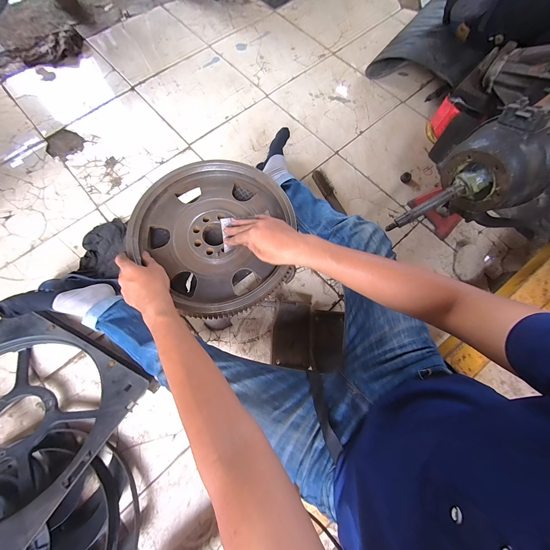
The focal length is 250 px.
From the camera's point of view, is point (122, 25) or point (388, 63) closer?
point (388, 63)

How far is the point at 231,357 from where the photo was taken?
545 mm

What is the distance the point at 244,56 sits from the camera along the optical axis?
1.082m

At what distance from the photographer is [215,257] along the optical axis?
465mm

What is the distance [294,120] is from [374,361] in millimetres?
952

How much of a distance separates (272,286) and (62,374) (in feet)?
2.362

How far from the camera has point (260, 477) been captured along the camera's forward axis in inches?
8.77

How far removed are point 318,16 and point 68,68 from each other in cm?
114.1

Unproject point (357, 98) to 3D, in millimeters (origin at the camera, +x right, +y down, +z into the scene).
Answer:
(341, -731, 1014)

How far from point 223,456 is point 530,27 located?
128.3cm

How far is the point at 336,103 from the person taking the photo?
1.023 metres

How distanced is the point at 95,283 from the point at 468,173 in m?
1.001

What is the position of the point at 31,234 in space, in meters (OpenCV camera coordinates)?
(-0.829, -0.139, 0.836)

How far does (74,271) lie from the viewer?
2.567 feet

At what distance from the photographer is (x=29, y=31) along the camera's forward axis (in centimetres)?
110.8

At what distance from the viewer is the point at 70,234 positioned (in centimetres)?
83.6

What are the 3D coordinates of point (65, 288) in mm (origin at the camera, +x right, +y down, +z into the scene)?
(-607, 39, 711)

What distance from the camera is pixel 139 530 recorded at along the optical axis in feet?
1.883

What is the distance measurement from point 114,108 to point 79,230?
553 mm

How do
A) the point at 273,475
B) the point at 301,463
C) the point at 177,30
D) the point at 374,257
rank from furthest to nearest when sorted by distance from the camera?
1. the point at 177,30
2. the point at 301,463
3. the point at 374,257
4. the point at 273,475

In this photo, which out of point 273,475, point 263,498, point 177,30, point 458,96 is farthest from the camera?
point 177,30

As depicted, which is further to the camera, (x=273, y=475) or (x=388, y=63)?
(x=388, y=63)

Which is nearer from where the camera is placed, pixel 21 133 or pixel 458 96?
pixel 458 96
